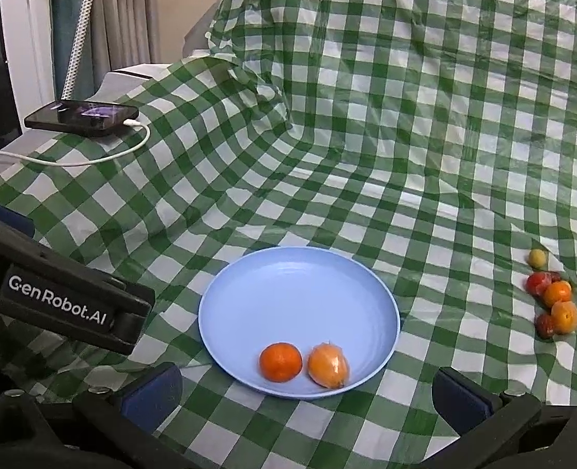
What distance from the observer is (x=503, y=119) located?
1.922 feet

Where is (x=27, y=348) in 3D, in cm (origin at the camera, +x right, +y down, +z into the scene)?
(-24.4, 9.7, 28.7)

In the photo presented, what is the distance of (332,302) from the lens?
0.408 metres

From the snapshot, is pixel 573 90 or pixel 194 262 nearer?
pixel 194 262

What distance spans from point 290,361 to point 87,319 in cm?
23.0

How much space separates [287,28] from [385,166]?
1.051 feet

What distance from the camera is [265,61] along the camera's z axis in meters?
0.709

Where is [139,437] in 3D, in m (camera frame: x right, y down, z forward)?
(-0.031, 0.040, 0.066)

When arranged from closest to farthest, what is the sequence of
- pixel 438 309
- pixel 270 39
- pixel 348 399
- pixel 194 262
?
pixel 348 399 → pixel 438 309 → pixel 194 262 → pixel 270 39

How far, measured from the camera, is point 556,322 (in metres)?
0.365

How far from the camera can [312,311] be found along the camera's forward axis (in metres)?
0.399

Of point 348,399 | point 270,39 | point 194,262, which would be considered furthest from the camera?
point 270,39

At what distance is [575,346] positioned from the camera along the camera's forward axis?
34.9 centimetres

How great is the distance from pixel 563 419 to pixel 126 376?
34.1 centimetres

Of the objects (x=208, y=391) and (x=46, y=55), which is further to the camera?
(x=46, y=55)

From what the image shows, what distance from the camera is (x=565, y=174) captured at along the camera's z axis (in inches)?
21.55

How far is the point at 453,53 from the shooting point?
23.09 inches

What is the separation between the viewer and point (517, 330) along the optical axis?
0.376 meters

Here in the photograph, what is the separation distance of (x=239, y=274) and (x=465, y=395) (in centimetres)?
34.2

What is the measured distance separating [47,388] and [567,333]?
1.845 ft

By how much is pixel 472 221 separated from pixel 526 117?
0.236 metres

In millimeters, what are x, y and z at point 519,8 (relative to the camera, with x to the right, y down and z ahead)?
(398, -417, 511)

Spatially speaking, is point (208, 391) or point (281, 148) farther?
point (281, 148)
